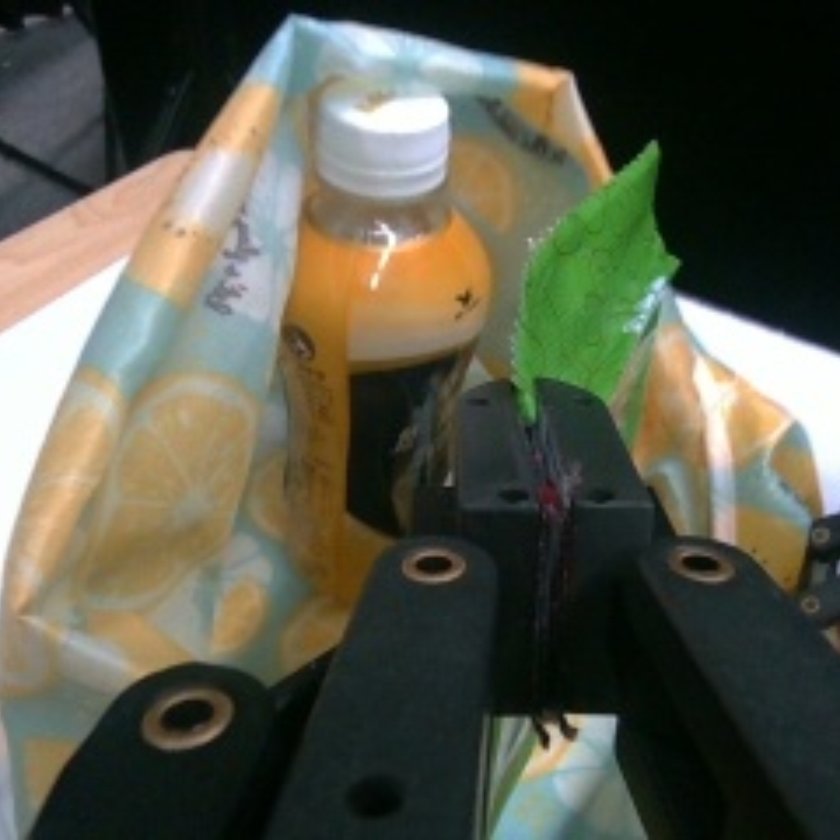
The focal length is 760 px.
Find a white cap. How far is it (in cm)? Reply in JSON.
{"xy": [383, 127], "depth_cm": 16.3}
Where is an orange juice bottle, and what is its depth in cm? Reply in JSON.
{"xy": [393, 288], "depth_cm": 18.0}
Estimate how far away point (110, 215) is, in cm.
45.2
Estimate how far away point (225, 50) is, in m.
1.29
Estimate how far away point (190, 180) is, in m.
0.13
